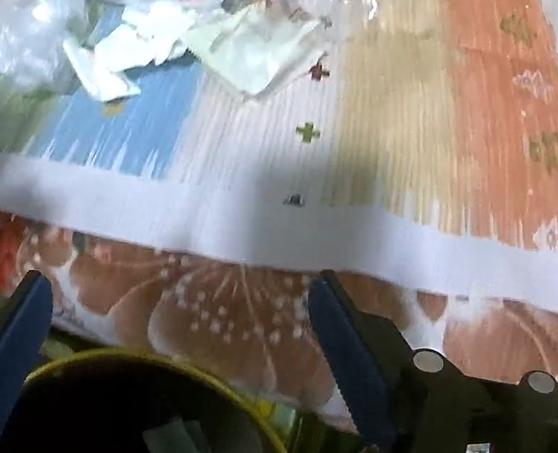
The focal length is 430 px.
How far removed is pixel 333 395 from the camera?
0.259m

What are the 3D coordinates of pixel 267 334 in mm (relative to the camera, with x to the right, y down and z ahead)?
(-5, 62, 243)

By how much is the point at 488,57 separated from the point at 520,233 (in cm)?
15.6

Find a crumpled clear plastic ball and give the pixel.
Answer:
(29, 41)

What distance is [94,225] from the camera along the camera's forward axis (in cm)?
25.9

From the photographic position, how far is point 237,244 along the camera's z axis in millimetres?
251

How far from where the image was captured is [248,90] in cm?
28.1

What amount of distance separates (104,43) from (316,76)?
0.173 meters

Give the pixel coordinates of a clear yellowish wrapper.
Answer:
[253,48]

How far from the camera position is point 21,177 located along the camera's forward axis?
0.889ft

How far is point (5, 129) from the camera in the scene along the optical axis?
0.948 ft

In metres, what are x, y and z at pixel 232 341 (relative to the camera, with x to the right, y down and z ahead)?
(-0.025, 0.067, 0.247)

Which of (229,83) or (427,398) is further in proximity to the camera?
(229,83)

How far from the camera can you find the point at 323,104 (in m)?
0.296

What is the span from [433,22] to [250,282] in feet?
0.888

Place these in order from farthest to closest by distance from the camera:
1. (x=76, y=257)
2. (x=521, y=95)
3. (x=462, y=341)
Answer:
(x=521, y=95), (x=76, y=257), (x=462, y=341)

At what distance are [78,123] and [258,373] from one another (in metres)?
0.221

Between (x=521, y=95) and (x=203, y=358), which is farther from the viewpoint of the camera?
(x=521, y=95)

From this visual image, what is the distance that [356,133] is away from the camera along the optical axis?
284mm
